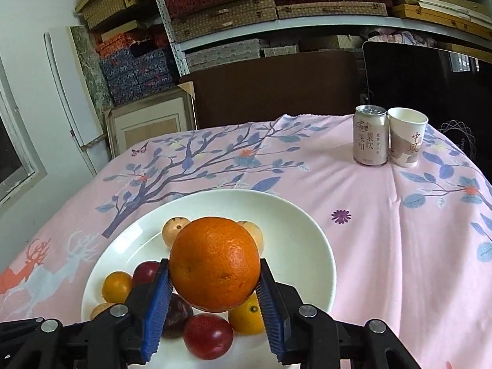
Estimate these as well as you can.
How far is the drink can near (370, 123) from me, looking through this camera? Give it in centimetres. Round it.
Maybe 30 centimetres.
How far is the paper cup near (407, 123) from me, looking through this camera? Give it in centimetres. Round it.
Maybe 26 centimetres.
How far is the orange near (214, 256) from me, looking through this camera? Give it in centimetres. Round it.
Maybe 10 centimetres.
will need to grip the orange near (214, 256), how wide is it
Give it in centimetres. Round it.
roughly 4 centimetres
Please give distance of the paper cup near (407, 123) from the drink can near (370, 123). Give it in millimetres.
The distance is about 63 millimetres.
